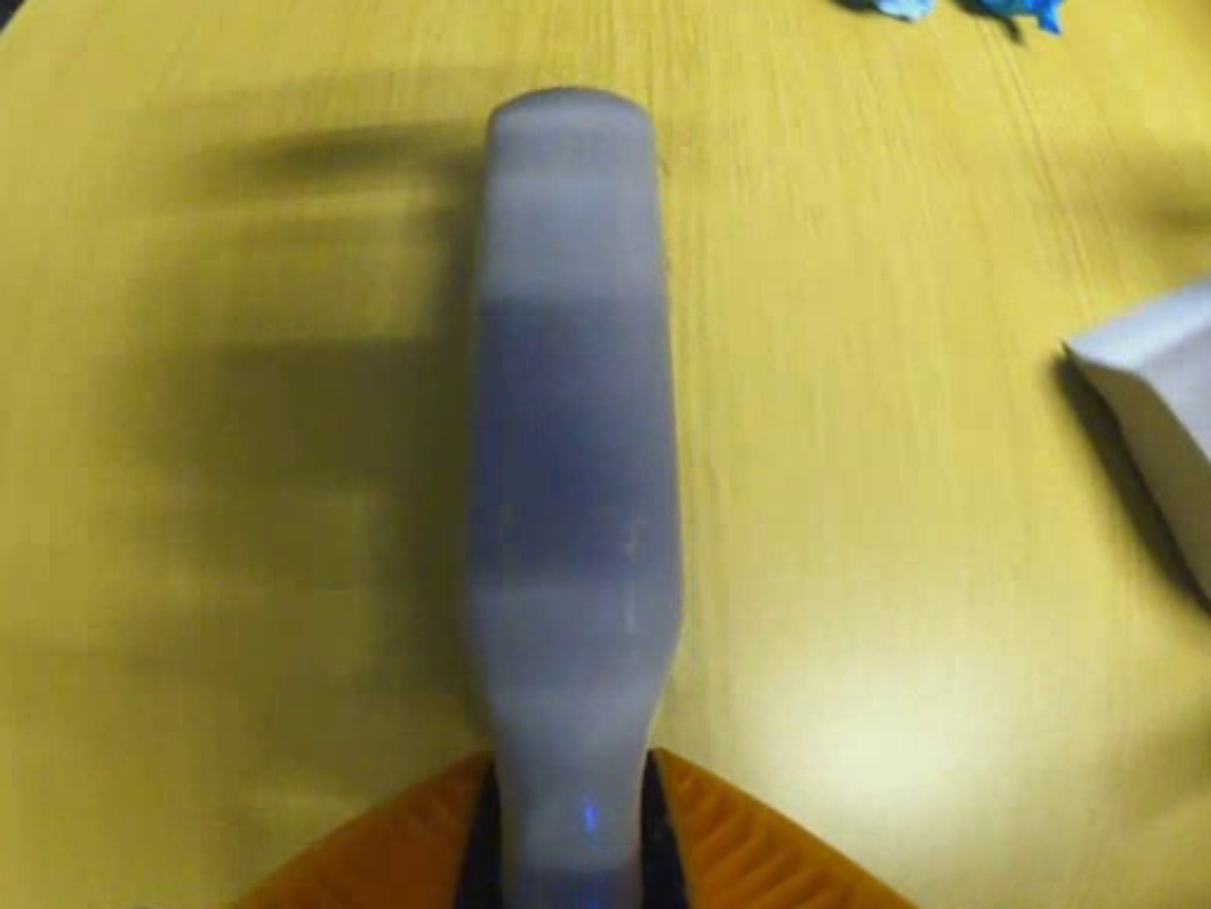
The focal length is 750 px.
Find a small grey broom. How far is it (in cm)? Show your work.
Pixel: (567, 435)
Edge pixels: (475, 675), (666, 675)
Size in pixels = 666 - 475 = 191 px
Physical size: about 3.1 cm
Depth = focal length * physical size / size in pixels = 750 * 3.1 / 191 = 12.2 cm
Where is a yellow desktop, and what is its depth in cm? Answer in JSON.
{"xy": [152, 412], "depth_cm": 17.4}
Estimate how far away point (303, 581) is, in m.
0.16
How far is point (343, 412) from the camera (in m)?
0.17
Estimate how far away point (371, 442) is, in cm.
17.2
